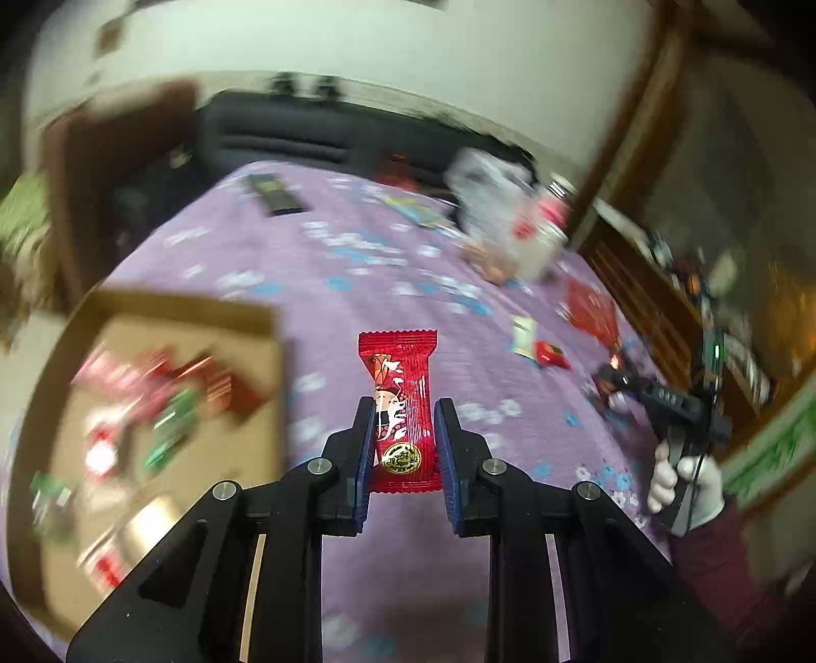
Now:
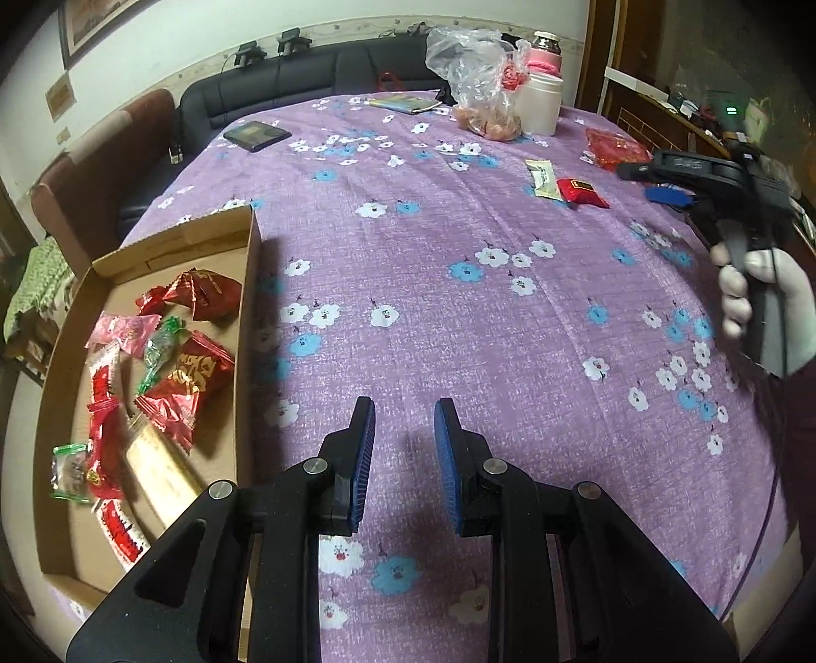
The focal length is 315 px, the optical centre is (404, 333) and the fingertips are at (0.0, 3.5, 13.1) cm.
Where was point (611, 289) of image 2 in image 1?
[558, 449]
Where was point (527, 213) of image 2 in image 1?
[504, 370]
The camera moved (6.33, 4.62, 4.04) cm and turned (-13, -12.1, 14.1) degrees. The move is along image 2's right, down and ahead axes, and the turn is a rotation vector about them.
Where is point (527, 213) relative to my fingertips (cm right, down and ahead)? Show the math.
Same point in image 1: (504, 370)
Lens distortion: too large to triangulate
Estimated depth ≈ 27.1 cm
Right of the camera ≈ 11.9 cm
Down from the camera ≈ -11.6 cm
Offset = (right, down, depth) − fingertips = (11.9, -11.6, 27.1) − (0.0, 3.5, 13.1) = (11.9, -15.1, 14.0) cm
Would closing now pinch that exact spot? no
